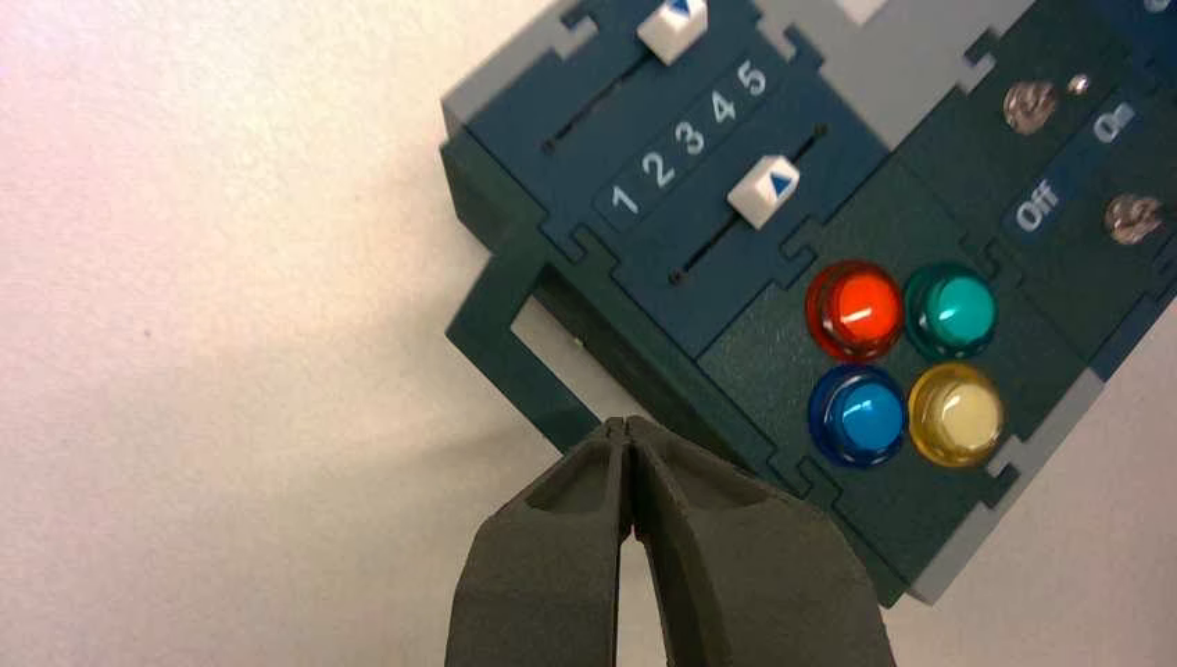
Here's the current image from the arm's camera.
Could you estimate how far the strip is from the camera? [m] Reply in plain English.
Answer:
0.191 m.
Whats the length of the sliders
[m] Reply in plain English.
Answer:
It measures roughly 0.021 m.
Can I get the width of one of the switches? [m] Reply in plain English.
Answer:
Just about 0.019 m.
Teleop here, how wide is the sliders so I can set the jaws? [m] Reply in plain English.
Answer:
Roughly 0.014 m.
need distance the strip @ (687, 136) to the sliders @ (762, 189)
[m] Reply in plain English.
Answer:
My estimate is 0.031 m.
